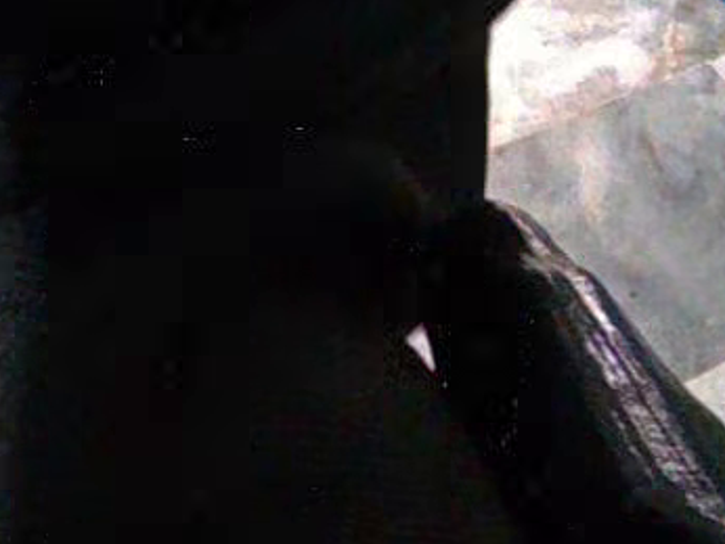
point (105,358) or point (627,99) nearer camera - Point (105,358)
d(point (32,216), point (367,511)) - 3.3 centimetres
camera range to point (22,174) - 5.8 centimetres
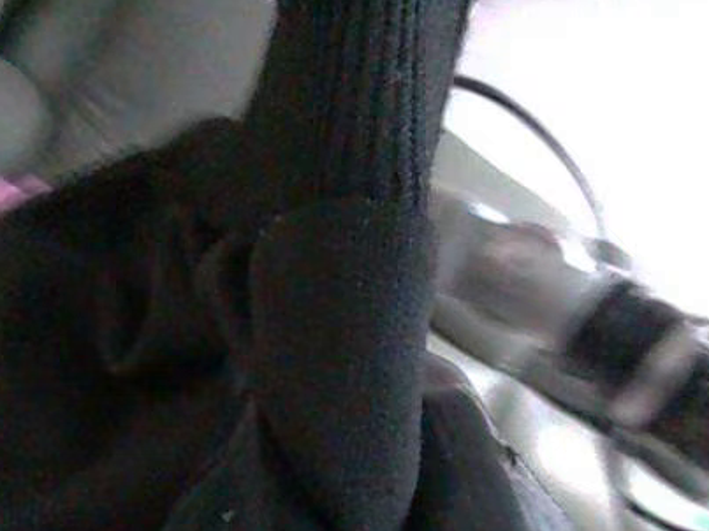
point (672,363) or point (373,245) nearer camera - Point (373,245)
d(point (229,447), point (672,363)) - 28.7 centimetres
camera range to point (405,313) - 6.2 centimetres
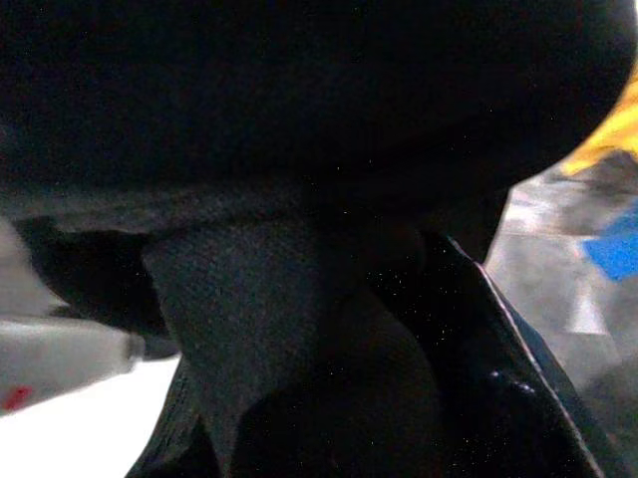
d(point (548,215), point (537,361)) - 104.5 centimetres
camera range to point (312,272) - 5.5 centimetres
